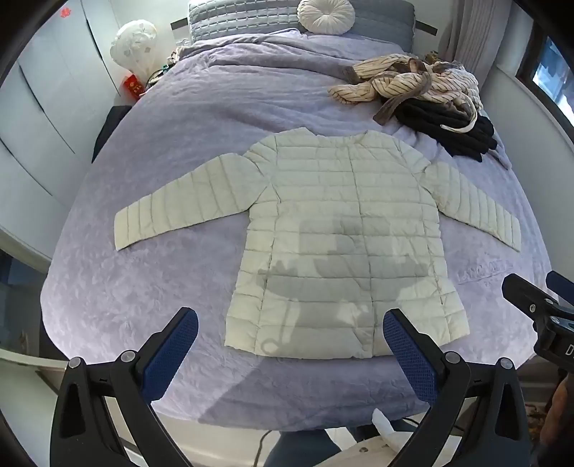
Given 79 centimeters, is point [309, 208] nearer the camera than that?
yes
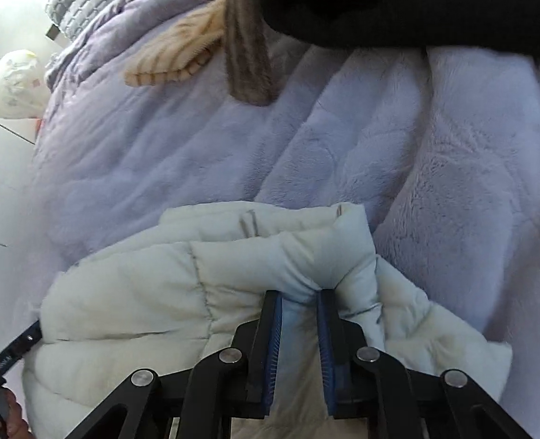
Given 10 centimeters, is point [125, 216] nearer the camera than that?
no
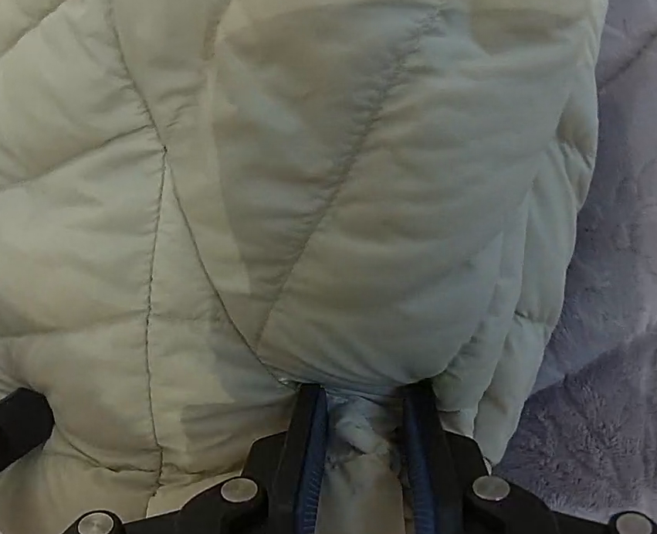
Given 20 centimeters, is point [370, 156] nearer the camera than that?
yes
